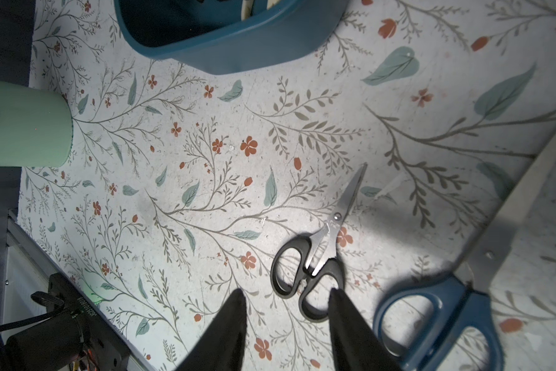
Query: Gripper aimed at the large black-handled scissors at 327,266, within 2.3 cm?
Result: no
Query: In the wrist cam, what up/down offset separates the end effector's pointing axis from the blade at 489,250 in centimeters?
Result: 0.2 cm up
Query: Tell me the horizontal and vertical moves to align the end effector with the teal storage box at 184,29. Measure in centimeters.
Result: 9.8 cm left; 11.7 cm up
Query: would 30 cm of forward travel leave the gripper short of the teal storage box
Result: no
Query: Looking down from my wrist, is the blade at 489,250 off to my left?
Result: no
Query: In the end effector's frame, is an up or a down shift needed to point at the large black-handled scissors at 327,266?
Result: down
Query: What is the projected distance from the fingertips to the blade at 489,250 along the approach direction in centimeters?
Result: 2.7 cm
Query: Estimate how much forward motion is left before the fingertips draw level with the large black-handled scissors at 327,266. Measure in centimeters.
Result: 5.0 cm
